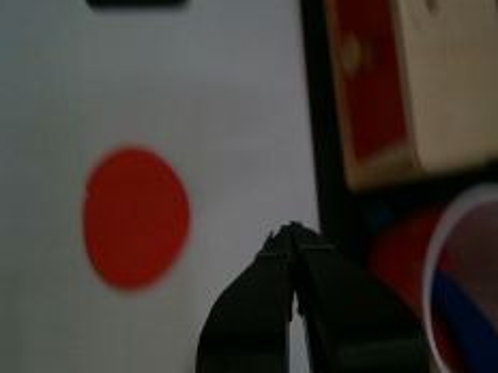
Would the dough go between two walls 6cm apart? Return a boolean.
Answer: false
